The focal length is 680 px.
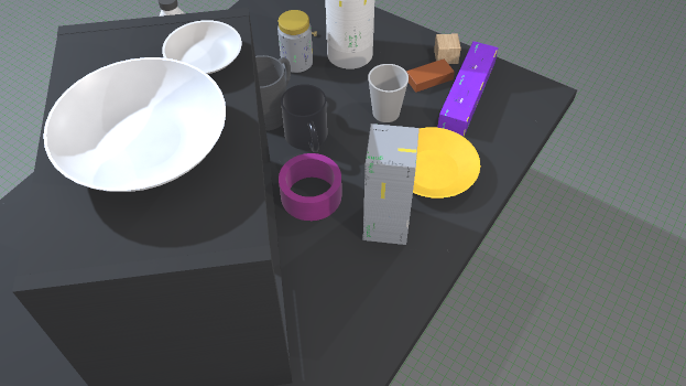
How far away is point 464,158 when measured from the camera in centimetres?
114.2

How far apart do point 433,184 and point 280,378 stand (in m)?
0.406

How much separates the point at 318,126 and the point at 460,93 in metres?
0.261

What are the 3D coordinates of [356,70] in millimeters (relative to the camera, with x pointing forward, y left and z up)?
(1287, -25, 232)

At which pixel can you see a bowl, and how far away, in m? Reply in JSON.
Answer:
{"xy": [204, 45], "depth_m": 0.849}

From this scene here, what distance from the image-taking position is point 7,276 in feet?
3.367

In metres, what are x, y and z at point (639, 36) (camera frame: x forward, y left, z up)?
(2.360, -1.022, 0.538)

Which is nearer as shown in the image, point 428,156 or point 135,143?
point 135,143

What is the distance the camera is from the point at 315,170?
111.9 centimetres

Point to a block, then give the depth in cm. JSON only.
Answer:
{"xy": [447, 47], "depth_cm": 126.1}

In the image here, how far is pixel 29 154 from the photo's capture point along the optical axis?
2063mm

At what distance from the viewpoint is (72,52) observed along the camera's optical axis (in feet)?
2.789

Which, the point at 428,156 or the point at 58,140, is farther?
the point at 428,156

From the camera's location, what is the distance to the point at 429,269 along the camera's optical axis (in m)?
1.029

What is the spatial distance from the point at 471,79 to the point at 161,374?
2.370 ft

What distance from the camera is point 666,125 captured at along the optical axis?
2116mm

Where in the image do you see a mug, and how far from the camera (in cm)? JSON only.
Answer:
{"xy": [308, 126], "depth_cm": 110.9}

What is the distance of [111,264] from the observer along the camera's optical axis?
2.188ft

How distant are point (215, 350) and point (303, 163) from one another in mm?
383
